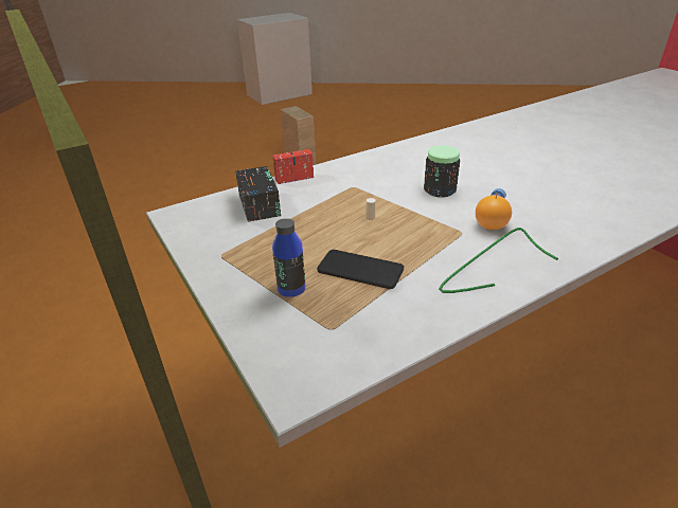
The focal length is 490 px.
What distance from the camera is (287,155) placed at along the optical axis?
1.17 metres

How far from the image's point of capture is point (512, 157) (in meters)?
1.28

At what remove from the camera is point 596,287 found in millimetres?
1970

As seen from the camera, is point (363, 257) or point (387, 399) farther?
point (387, 399)

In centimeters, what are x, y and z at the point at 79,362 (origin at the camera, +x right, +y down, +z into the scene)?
(-90.0, 37.7, 171.0)

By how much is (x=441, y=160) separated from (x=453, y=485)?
865 mm

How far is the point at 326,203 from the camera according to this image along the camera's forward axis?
3.600 feet

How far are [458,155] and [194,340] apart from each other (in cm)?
118.7

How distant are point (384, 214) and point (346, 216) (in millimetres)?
80

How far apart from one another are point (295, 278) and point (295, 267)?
0.02 meters

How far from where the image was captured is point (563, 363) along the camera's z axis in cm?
165.1

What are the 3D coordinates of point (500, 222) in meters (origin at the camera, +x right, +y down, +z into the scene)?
(0.315, -0.061, 0.961)

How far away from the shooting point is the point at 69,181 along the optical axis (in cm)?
33.6

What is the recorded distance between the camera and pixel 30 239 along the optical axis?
2366 millimetres

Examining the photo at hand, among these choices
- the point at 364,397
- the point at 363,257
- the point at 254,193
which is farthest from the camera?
the point at 254,193

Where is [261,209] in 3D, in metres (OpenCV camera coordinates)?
(-0.164, -0.095, 1.037)

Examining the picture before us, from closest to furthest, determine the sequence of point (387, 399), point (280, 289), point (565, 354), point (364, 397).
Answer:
point (364, 397)
point (280, 289)
point (387, 399)
point (565, 354)

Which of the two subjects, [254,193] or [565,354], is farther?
[565,354]

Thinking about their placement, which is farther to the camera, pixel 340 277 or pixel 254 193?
pixel 254 193

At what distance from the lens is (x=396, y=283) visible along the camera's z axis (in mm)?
854

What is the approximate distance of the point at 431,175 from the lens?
1086 mm

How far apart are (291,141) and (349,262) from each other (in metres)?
1.93

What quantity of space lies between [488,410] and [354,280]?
88.6 centimetres
